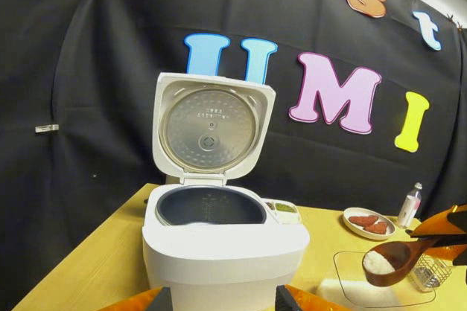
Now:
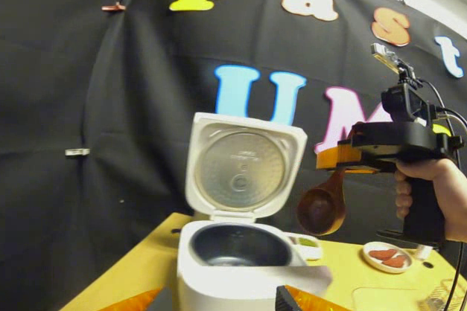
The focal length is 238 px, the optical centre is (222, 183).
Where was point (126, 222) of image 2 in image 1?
[100, 197]
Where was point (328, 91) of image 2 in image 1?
[301, 56]
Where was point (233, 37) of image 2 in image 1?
[204, 7]
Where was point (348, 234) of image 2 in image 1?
[326, 198]
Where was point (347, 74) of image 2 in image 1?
[320, 40]
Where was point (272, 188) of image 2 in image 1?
[242, 147]
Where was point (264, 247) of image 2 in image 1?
[238, 210]
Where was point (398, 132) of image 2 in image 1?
moved
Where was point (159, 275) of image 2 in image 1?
[131, 246]
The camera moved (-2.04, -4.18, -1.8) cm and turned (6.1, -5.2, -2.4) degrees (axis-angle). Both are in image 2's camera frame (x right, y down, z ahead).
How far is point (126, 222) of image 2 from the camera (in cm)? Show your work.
In image 1: (100, 197)
Lens distortion: too large to triangulate
Estimated depth ≈ 95.0 cm
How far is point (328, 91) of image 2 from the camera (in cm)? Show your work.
In image 1: (301, 56)
Lens distortion: too large to triangulate
Estimated depth ≈ 71.7 cm
